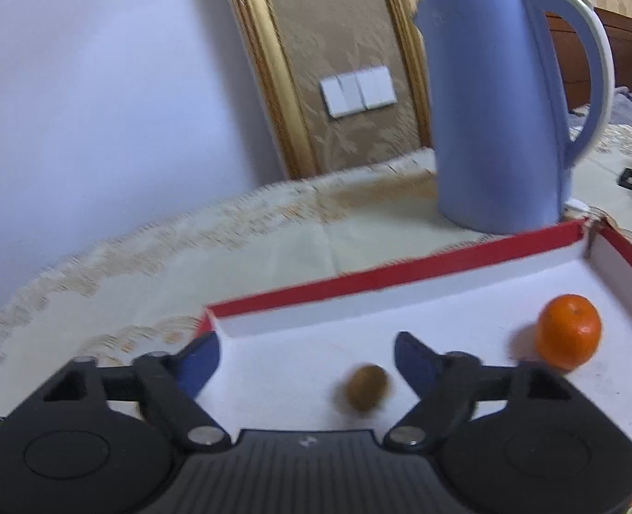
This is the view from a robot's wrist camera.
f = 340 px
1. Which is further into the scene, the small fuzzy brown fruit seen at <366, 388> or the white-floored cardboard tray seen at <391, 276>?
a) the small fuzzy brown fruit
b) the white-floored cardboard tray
b
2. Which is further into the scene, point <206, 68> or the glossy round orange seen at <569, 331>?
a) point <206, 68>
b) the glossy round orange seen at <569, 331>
a
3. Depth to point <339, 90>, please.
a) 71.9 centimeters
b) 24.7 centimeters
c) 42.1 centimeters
a
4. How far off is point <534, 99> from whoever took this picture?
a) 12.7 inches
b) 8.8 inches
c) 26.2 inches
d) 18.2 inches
b
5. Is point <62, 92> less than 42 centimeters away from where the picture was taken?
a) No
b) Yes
a
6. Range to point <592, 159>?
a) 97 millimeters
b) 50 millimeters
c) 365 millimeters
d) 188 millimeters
c
